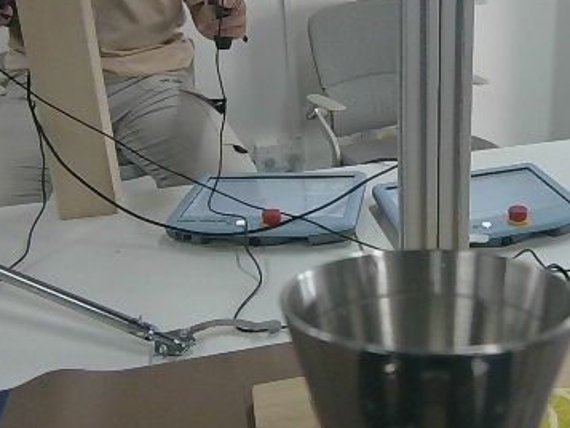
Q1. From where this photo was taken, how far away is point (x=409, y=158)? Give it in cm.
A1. Approx. 64.5 centimetres

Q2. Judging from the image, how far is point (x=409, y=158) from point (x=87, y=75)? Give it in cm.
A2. Approx. 71.4 centimetres

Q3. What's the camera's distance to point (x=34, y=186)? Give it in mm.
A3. Approx. 1510 millimetres

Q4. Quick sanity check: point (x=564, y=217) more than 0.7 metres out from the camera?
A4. Yes

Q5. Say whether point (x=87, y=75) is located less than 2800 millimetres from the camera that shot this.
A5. Yes

